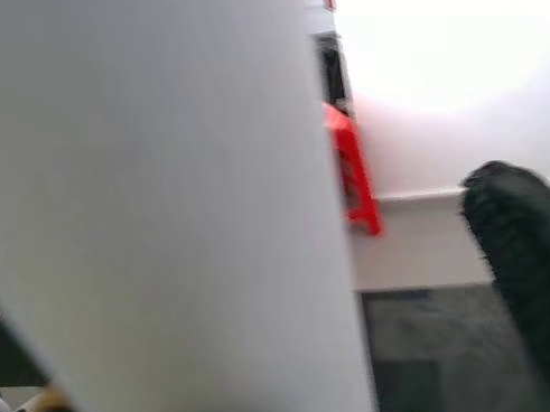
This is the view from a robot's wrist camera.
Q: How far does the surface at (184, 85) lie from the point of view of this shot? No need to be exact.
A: around 2in
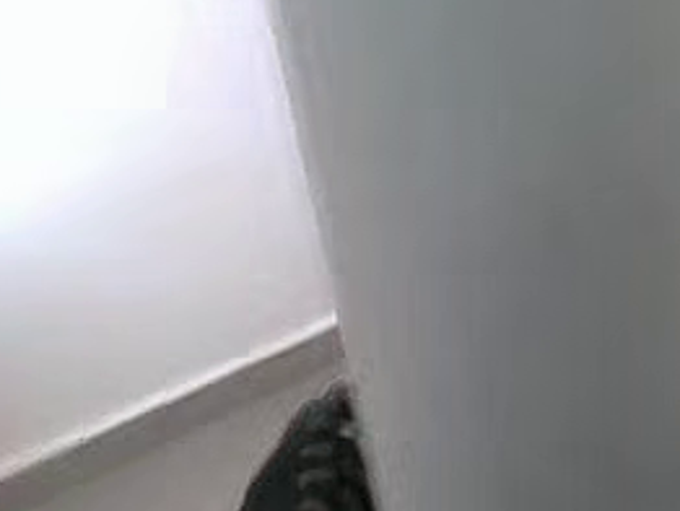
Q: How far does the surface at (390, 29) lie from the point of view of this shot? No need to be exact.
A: around 2in
